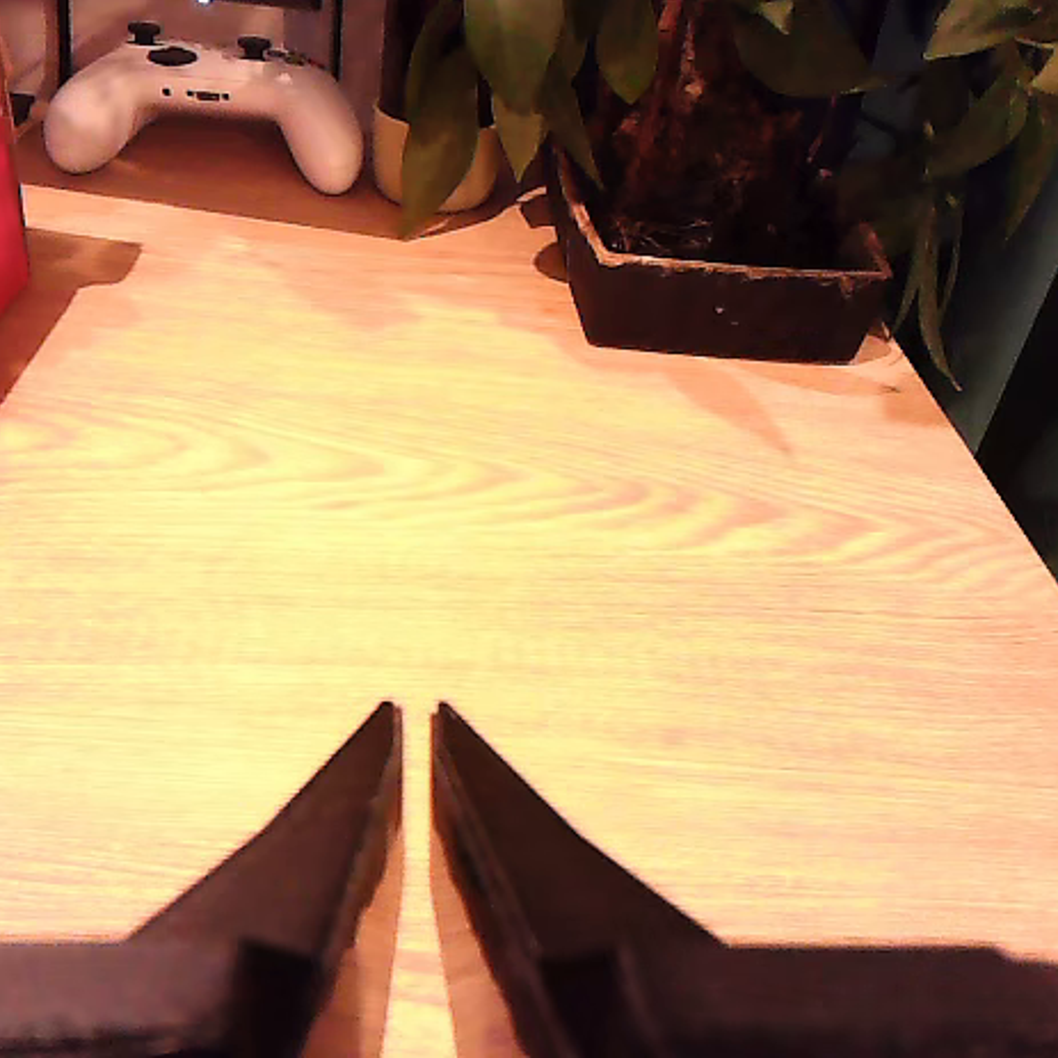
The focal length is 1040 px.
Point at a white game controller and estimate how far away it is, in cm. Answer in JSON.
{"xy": [202, 87], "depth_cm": 52.5}
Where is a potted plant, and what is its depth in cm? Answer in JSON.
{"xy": [730, 279], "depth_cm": 40.8}
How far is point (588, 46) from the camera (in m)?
0.40
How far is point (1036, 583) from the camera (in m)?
0.34
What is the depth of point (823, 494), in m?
0.37
